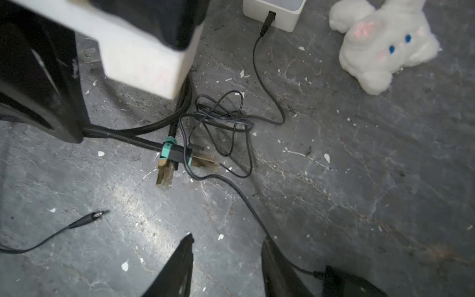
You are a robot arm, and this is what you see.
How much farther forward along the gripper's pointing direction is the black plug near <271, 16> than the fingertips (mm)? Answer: 171mm
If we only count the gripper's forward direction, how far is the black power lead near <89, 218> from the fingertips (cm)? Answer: 5.9cm
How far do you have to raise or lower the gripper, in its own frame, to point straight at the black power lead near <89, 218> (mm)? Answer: down: 45mm
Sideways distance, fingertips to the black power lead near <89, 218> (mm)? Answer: left: 137mm
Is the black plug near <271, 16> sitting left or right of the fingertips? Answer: right
